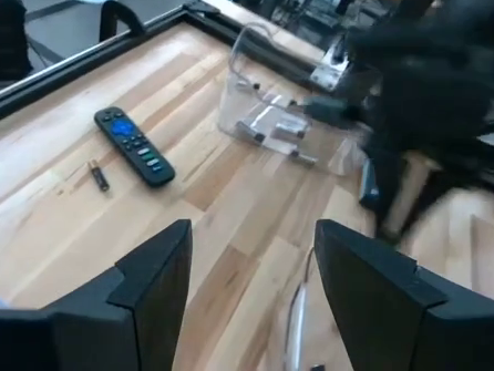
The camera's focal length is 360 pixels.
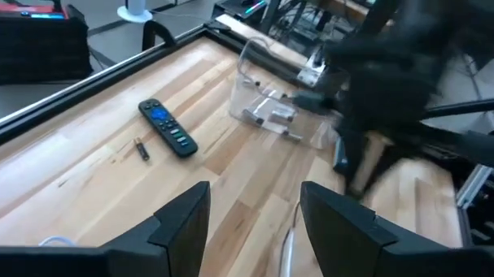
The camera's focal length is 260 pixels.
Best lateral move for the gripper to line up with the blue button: left.
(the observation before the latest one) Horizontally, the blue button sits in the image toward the left.
